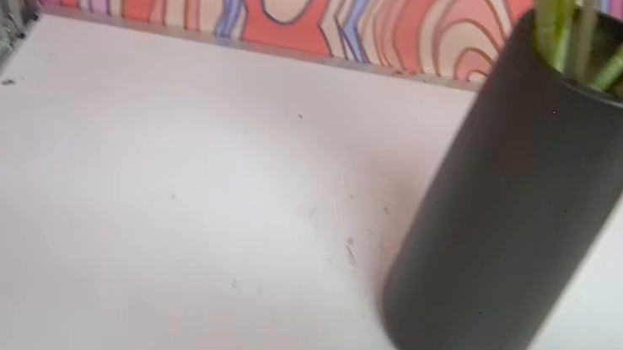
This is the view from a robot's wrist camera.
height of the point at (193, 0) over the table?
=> 2.0 cm
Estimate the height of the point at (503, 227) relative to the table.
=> 13.6 cm
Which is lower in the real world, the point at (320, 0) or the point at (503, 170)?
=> the point at (320, 0)
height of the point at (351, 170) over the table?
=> 0.0 cm
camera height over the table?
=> 33.4 cm
